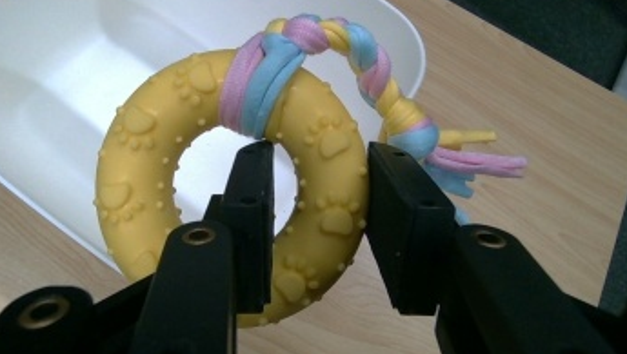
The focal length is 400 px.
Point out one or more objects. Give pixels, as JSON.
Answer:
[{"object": "yellow paw-print ring", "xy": [222, 189]}]

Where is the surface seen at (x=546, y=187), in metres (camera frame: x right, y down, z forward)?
(0.205, 0.009, 0.361)

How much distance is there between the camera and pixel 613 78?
129.2 cm

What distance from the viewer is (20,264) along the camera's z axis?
0.874 feet

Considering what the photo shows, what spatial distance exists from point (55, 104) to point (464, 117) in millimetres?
353

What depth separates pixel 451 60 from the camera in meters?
0.391

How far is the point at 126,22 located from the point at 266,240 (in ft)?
1.076

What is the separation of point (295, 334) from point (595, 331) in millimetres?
252

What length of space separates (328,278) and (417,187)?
0.032m

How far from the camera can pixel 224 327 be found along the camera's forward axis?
0.052 m

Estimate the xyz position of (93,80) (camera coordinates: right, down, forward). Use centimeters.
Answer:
(-18.3, -8.0, 31.3)

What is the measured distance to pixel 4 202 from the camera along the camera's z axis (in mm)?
277

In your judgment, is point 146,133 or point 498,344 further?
point 146,133

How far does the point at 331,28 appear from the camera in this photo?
0.097 m

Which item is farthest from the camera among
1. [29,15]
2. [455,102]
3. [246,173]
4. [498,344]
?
[455,102]

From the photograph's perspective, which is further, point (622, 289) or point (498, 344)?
point (622, 289)

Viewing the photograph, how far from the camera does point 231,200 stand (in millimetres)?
74

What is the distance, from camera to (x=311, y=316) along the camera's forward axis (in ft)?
0.951
